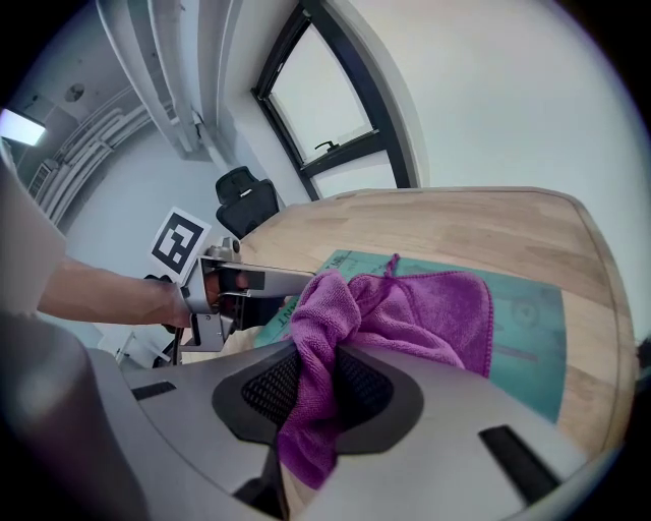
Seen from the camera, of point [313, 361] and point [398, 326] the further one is point [398, 326].
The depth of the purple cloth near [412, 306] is twelve centimetres.
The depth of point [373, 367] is six centimetres.
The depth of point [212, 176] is one hundred forty-three centimetres.
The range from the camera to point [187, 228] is twelve centimetres.
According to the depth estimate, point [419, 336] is ten centimetres from the camera.
